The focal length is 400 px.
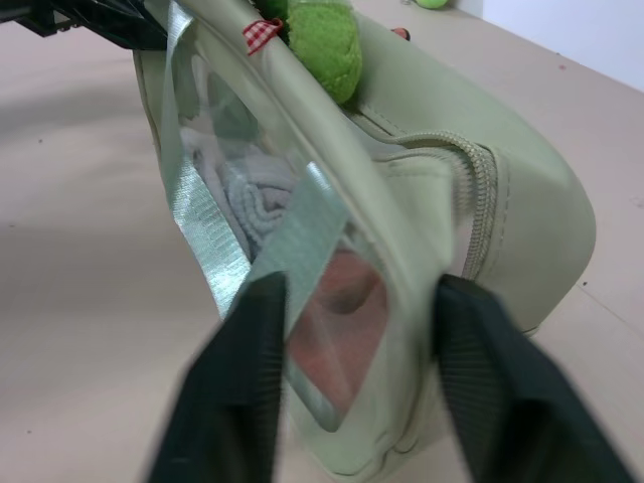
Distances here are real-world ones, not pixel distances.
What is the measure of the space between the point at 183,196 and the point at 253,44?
0.324 ft

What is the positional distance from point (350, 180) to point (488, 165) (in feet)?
0.12

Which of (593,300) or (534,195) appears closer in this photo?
(534,195)

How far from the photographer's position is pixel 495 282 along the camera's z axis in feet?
0.37

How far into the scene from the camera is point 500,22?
0.64 m

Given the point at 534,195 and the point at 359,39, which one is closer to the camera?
the point at 534,195

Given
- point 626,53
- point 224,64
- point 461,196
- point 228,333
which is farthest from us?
point 626,53

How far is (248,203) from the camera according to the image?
178 millimetres

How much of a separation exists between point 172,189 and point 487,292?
0.16 meters

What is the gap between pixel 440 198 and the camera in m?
0.10

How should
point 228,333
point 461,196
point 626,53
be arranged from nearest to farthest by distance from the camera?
1. point 228,333
2. point 461,196
3. point 626,53

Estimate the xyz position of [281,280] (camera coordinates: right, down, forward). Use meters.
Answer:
(-0.008, 0.009, 0.093)

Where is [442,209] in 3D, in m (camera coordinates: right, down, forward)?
(0.030, -0.008, 0.096)

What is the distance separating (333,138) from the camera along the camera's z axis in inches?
3.78

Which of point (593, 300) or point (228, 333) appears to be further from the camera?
point (593, 300)

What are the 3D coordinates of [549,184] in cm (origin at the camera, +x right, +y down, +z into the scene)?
(6.2, -1.6, 10.7)

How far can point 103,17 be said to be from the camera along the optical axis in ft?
0.70

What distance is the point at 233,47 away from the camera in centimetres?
12.3

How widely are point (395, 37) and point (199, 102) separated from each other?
0.09m

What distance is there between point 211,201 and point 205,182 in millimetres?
10

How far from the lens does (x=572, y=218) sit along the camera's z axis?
11.2cm

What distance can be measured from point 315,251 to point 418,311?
0.106ft

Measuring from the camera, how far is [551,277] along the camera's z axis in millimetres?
118
